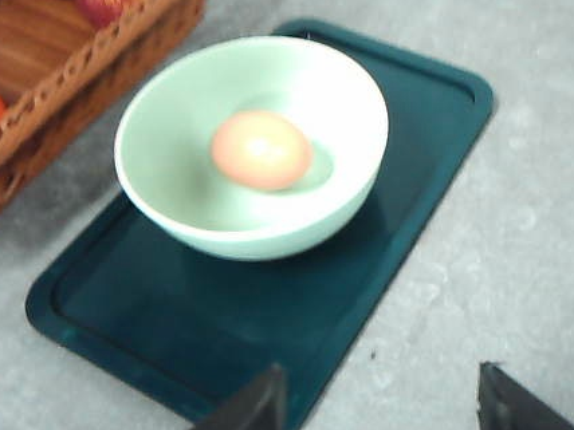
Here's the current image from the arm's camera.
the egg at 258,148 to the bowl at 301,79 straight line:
5 cm
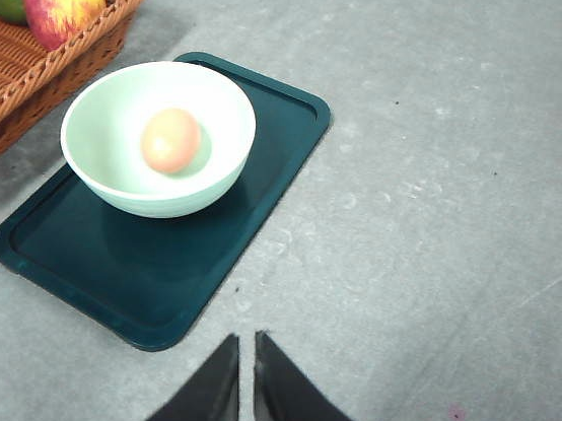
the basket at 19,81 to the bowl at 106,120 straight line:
7 cm
